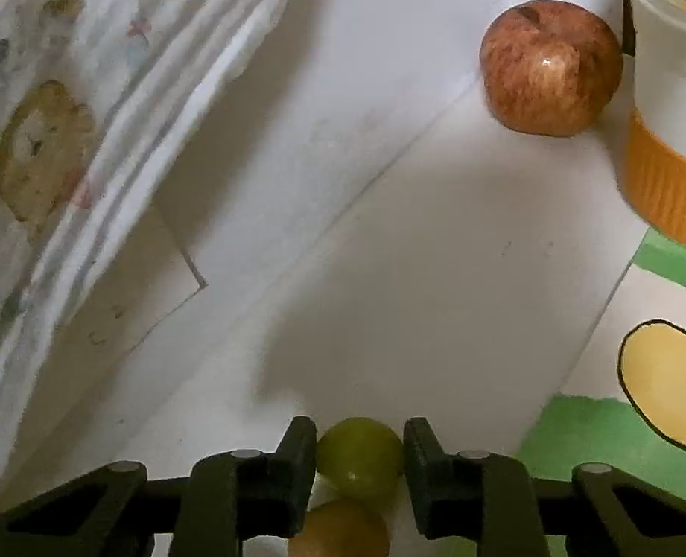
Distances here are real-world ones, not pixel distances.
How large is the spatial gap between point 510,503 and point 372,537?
0.060m

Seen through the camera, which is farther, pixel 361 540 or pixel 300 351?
pixel 300 351

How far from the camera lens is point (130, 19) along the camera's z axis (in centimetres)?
11.3

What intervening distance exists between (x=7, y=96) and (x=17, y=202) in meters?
0.024

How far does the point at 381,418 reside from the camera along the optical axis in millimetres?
178

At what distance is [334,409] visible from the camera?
0.184 metres

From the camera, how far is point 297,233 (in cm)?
22.3

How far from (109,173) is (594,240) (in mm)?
172

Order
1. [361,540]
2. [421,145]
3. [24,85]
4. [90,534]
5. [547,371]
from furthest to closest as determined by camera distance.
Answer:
[421,145], [547,371], [361,540], [24,85], [90,534]

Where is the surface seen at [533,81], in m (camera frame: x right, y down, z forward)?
(0.079, -0.083, 0.214)

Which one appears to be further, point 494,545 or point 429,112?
point 429,112

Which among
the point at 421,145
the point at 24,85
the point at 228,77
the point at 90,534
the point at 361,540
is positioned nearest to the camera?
the point at 90,534

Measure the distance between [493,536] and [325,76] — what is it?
180 mm

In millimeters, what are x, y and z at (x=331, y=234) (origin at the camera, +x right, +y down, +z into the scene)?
(-5, -18, 231)

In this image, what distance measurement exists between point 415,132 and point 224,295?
117mm

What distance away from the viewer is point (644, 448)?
148 mm

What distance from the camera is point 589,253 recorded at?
0.198 metres

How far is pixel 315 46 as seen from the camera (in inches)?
7.67

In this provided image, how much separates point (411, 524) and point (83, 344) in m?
0.117

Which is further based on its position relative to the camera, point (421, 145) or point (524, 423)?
point (421, 145)

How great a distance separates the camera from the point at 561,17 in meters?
0.209

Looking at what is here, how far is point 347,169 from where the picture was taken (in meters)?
0.232

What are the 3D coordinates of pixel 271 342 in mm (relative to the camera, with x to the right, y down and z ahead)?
(-27, 24, 206)
